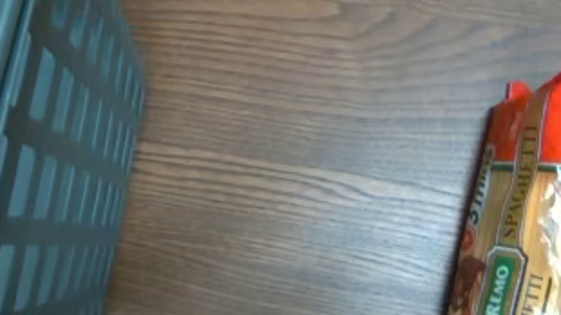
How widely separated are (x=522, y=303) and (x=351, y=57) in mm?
199

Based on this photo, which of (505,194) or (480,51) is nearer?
(505,194)

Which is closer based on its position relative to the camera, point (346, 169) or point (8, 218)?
point (8, 218)

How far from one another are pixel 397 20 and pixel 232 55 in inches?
4.78

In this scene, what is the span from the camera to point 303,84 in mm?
427

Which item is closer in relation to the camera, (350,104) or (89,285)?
(89,285)

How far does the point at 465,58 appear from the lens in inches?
16.73

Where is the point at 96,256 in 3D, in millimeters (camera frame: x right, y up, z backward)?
(-110, -59, -346)

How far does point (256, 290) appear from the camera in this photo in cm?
40.4

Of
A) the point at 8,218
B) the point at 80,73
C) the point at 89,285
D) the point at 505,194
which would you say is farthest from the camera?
the point at 505,194

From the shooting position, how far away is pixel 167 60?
434 mm

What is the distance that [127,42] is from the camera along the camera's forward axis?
13.43 inches

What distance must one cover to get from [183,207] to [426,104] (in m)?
0.19

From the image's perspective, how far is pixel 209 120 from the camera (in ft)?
1.39

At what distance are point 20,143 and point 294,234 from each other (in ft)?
0.78

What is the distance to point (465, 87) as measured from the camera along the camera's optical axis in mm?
421

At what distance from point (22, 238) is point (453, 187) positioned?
0.29 metres

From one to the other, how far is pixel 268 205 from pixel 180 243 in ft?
0.22

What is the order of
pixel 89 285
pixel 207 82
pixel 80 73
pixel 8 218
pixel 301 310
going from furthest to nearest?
pixel 207 82 → pixel 301 310 → pixel 89 285 → pixel 80 73 → pixel 8 218

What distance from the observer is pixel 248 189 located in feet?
1.36

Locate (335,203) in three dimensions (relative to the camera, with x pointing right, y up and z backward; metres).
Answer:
(0.038, -0.032, -0.411)

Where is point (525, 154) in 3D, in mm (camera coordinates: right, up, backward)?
(147, 1, -360)

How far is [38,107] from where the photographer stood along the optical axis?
0.697 feet
